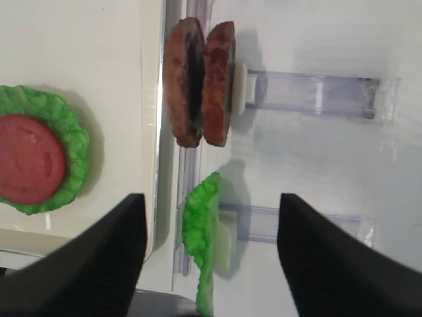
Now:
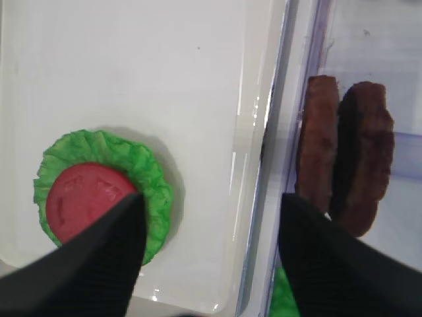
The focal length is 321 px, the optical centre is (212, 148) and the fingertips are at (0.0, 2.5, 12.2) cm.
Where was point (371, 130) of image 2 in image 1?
[209, 48]
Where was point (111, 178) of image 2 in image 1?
[32, 126]
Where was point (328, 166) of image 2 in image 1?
[179, 80]
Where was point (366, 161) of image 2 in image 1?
[207, 73]
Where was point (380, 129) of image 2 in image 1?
[215, 47]
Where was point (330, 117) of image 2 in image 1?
[180, 42]
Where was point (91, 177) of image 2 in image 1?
[14, 127]
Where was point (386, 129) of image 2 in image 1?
[221, 47]
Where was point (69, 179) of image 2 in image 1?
out of view
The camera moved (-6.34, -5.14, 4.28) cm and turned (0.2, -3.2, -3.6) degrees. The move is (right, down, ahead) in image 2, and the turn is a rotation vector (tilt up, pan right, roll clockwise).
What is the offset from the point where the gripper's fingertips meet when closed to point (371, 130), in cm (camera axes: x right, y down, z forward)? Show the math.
Same point in image 1: (209, 48)
Lens distortion: small
With the camera's turn undone = (209, 48) rotated by (-0.2, 3.2, 3.6) degrees = (233, 50)
Parallax in x = 233 − 371 = -138 px
Pixels from centre = 233 − 212 = 21 px
Depth = (focal length × move right − pixels from centre × move ahead) ÷ parallax = (321 × (-6.34) − 21 × 4.28) ÷ (-138) = (-2035.14 − 89.88) ÷ (-138) = -2125.02 ÷ (-138) = 15.4 cm
Right of the camera = (x − centre x) × depth ÷ focal length = (371 − 212) × 15.4 ÷ 321 = 7.6 cm
Down from the camera = (y − centre y) × depth ÷ focal length = (130 − 148) × 15.4 ÷ 321 = -0.9 cm
Offset = (right, down, depth) − fingertips = (7.6, -0.9, 15.4) − (0.0, 2.5, 12.2) = (7.6, -3.4, 3.2) cm
Is that point where the fingertips would close? no
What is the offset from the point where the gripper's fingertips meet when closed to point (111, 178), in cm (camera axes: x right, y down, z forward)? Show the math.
Same point in image 1: (32, 126)
Lens distortion: small
With the camera's turn undone = (32, 126) rotated by (-0.2, 3.2, 3.6) degrees = (57, 117)
Parallax in y = 117 − 178 = -61 px
Pixels from centre = 117 − 148 = -31 px
Depth = (focal length × move down − pixels from centre × move ahead) ÷ parallax = (321 × (-5.14) − (-31) × 4.28) ÷ (-61) = (-1649.94 − (-132.68)) ÷ (-61) = -1517.26 ÷ (-61) = 24.9 cm
Right of the camera = (x − centre x) × depth ÷ focal length = (111 − 212) × 24.9 ÷ 321 = -7.8 cm
Down from the camera = (y − centre y) × depth ÷ focal length = (178 − 148) × 24.9 ÷ 321 = 2.3 cm
Offset = (right, down, depth) − fingertips = (-7.8, 2.3, 24.9) − (0.0, 2.5, 12.2) = (-7.8, -0.2, 12.7) cm
Is that point where the fingertips would close? no
